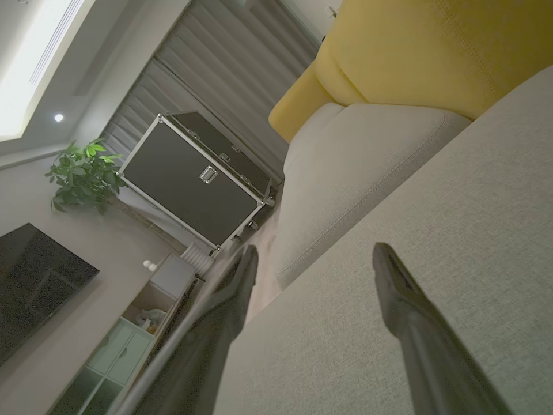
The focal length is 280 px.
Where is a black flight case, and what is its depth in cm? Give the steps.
Location: (196, 178)
Opposite edges: (144, 134), (254, 221)
Size in pixels = √((254 − 144)² + (221 − 134)²) = 140 px
Actual size ≈ 122.3 cm
Distance = focal length × actual size / size in pixels = 280 × 122.3 / 140 = 244.6 cm
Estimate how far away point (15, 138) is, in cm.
260.9
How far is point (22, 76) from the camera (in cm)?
220.4
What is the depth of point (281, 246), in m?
0.73
